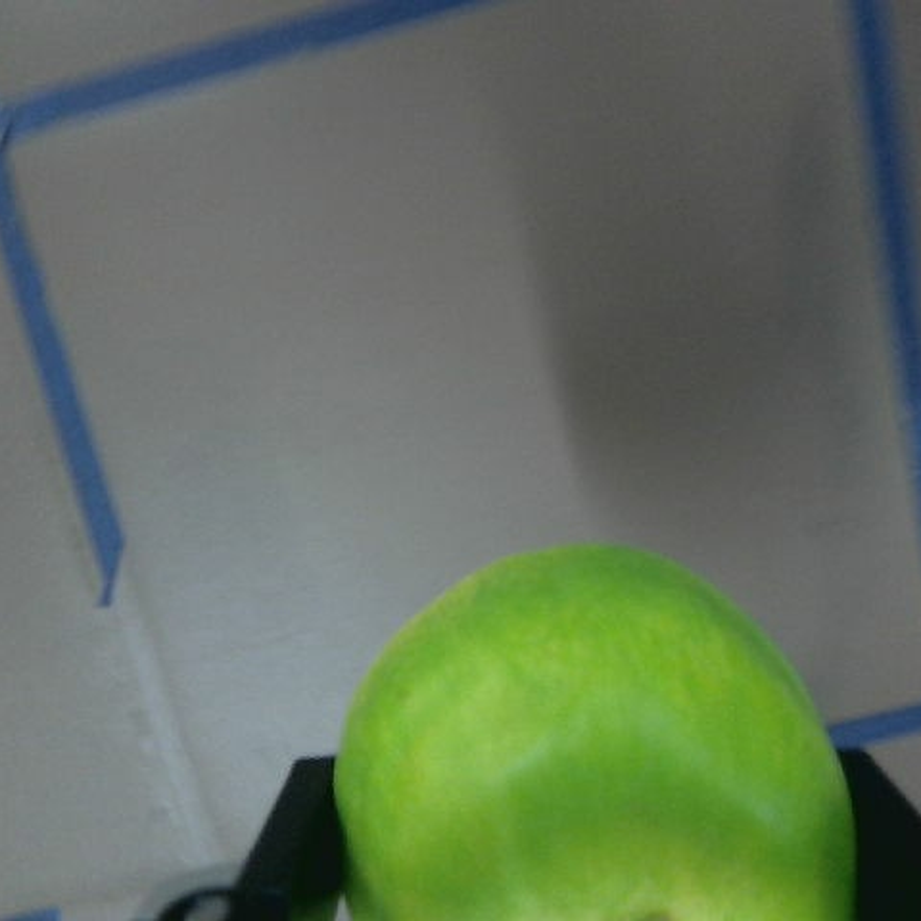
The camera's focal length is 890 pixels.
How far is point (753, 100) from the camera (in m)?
0.243
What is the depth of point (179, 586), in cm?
27.0
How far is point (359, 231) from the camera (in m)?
0.250
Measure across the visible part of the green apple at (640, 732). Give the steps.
Physical size ~ 7.8 cm
Endpoints: (344, 732), (826, 732)
Size in pixels = 826 - 344 = 482 px
